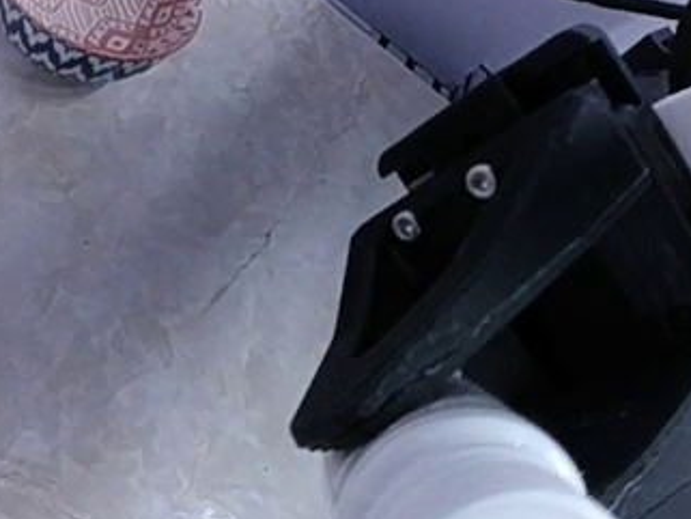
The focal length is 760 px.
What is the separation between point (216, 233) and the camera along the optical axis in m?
0.39

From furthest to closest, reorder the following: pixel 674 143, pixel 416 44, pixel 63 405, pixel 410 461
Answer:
pixel 416 44 → pixel 63 405 → pixel 674 143 → pixel 410 461

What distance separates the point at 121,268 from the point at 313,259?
11.6cm

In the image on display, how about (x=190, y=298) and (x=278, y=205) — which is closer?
(x=190, y=298)

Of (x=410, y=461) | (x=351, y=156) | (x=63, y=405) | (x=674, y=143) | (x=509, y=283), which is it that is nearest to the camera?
(x=410, y=461)

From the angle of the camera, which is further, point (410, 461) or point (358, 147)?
point (358, 147)

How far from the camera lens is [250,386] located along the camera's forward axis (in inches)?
13.88

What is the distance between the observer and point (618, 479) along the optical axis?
11.3 centimetres

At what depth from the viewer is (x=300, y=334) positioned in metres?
0.39

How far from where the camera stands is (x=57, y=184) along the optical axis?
0.34m

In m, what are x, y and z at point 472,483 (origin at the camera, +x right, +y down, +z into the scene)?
(0.013, 0.023, 0.074)

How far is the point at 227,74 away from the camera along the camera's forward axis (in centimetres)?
45.3

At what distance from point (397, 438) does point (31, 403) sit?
0.777 ft

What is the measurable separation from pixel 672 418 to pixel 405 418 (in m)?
0.05

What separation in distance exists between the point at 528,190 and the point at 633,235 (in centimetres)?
3.6

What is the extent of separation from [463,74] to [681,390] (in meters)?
0.58

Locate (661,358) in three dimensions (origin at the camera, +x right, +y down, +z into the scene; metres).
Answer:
(0.064, 0.020, 0.145)

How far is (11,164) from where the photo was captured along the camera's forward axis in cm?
33.0

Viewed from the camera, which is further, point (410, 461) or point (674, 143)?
point (674, 143)

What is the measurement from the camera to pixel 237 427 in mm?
338

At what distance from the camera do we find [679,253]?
0.455 feet

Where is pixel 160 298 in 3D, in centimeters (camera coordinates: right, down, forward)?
(-8.6, 1.8, 34.7)

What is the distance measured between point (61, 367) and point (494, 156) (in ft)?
0.74
